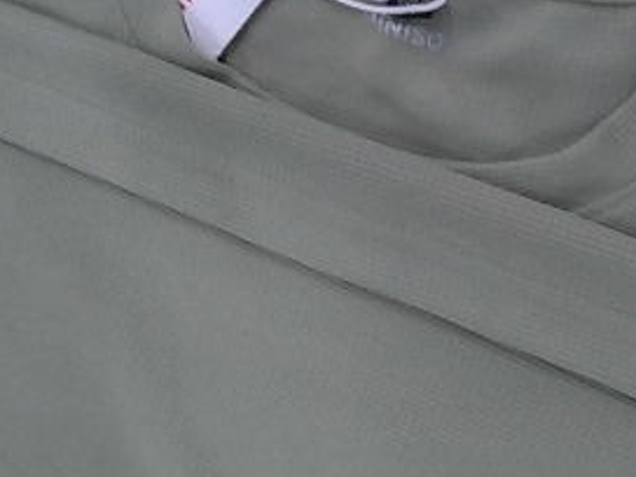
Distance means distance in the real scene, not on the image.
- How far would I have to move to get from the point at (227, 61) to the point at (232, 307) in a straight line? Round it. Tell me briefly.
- Somewhere around 8 cm.
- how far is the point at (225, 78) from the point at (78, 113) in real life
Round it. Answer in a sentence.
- They're about 5 cm apart.
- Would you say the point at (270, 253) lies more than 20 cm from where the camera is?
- Yes.
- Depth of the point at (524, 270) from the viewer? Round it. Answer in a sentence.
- It's 30 cm away.
